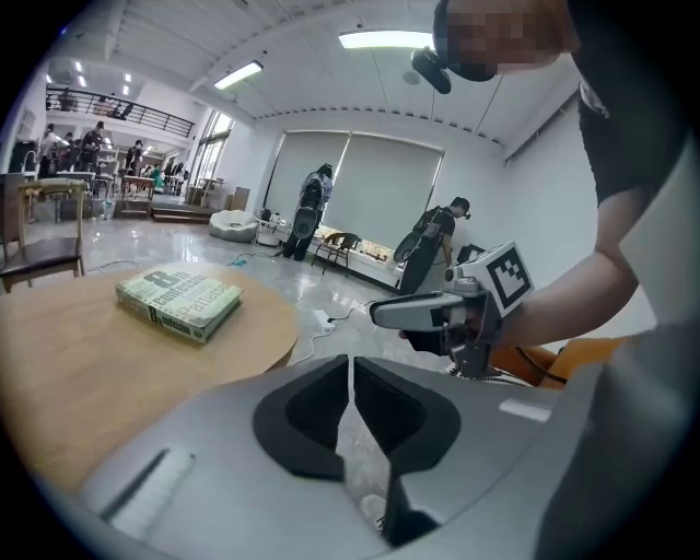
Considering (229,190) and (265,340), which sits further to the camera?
(229,190)

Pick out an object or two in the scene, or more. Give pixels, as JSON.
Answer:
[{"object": "background people", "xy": [438, 236]}]

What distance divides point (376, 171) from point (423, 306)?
311.5cm

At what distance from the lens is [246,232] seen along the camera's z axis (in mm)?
2514

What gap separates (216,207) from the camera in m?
3.576

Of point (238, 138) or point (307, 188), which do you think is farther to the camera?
point (238, 138)

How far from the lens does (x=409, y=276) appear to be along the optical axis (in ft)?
7.781

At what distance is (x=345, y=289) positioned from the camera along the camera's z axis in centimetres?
210.0

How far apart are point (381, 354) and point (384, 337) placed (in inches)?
9.78

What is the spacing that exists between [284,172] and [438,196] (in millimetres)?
3171

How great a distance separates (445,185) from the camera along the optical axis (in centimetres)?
221.5

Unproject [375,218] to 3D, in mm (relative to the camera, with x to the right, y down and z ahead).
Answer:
(471, -1022, 2742)

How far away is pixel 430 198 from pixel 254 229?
9.941ft

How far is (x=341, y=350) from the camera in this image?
1.003m

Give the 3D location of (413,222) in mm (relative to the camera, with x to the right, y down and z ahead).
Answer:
(1083, -905, 2551)

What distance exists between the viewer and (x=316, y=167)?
9.668ft

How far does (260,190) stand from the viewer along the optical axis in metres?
3.286

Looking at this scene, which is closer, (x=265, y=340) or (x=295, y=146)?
(x=265, y=340)
